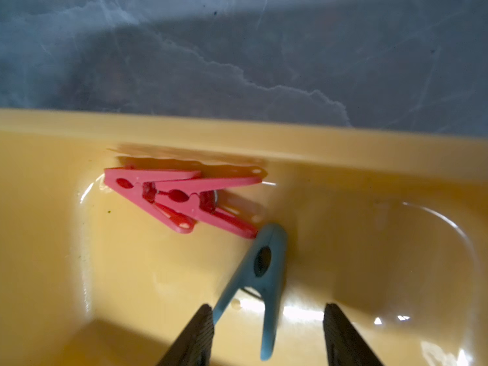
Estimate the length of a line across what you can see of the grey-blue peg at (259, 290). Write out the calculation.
Actual span ≈ 2.5 cm
Edges: (226, 285), (282, 294)
Span in the image = √((282 - 226)² + (294 - 285)²) = 57 px
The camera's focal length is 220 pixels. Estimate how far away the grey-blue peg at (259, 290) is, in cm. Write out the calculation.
Depth = focal length · actual span / span in the image = 220 · 2.5 / 57 = 9.6 cm
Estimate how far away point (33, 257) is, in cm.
11.8
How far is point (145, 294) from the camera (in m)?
0.136
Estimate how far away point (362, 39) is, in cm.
9.1
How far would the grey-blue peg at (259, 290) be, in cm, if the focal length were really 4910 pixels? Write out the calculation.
Depth = focal length · actual span / span in the image = 4910 · 2.5 / 57 = 215.4 cm
